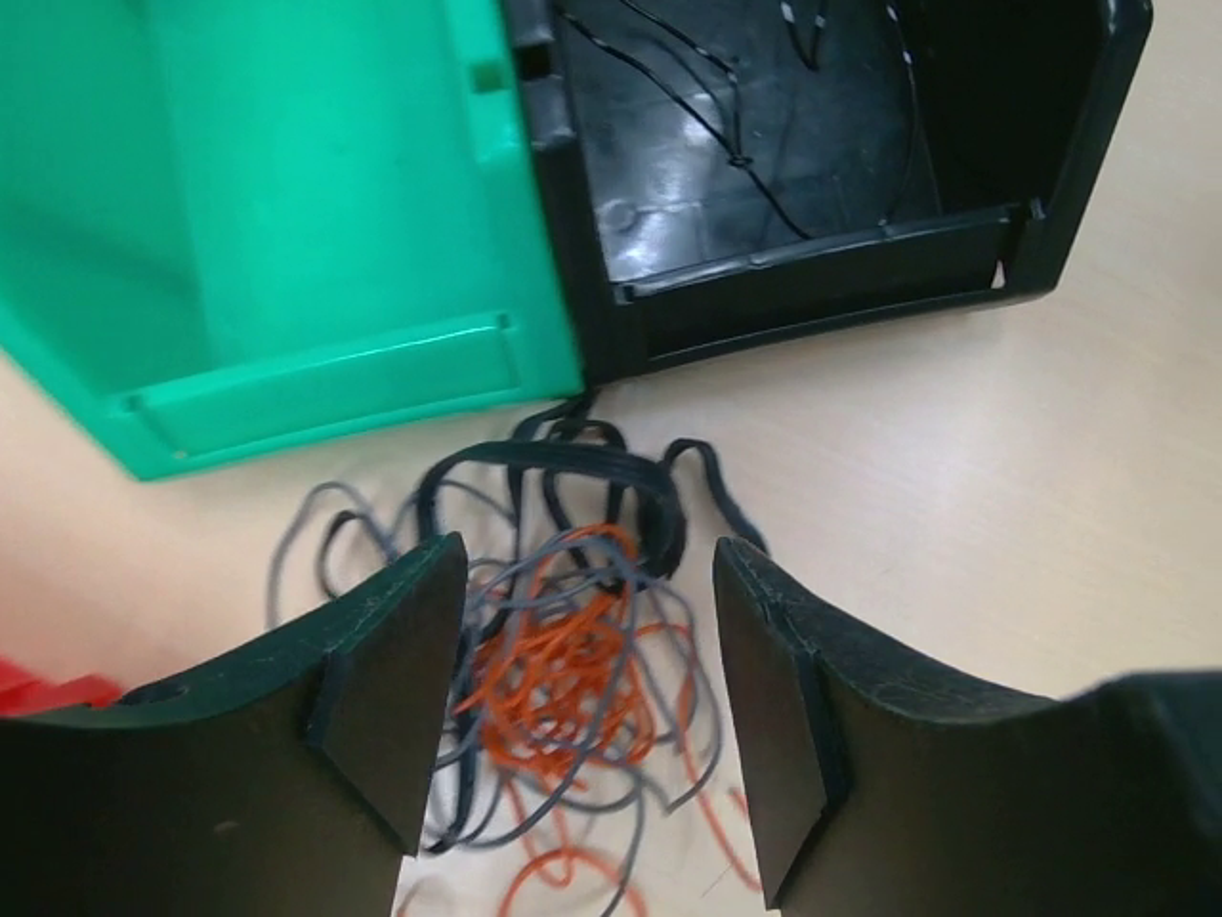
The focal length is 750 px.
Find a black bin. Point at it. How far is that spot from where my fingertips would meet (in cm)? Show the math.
Where the fingertips would meet: pixel (587, 550), depth ≈ 14.9 cm
Black bin: pixel (923, 138), depth ≈ 21.4 cm
Ahead = object depth − fingertip depth = 21.4 − 14.9 = 6.5 cm
Right of the fingertips ≈ 9.4 cm
Down from the fingertips ≈ -11.2 cm
Total distance = √(ahead² + right² + down²) = √(6.5² + 9.4² + (-11.2)²) = 16.0 cm
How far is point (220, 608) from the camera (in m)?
0.22
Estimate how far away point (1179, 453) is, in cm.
21.1
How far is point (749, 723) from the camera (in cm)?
11.3
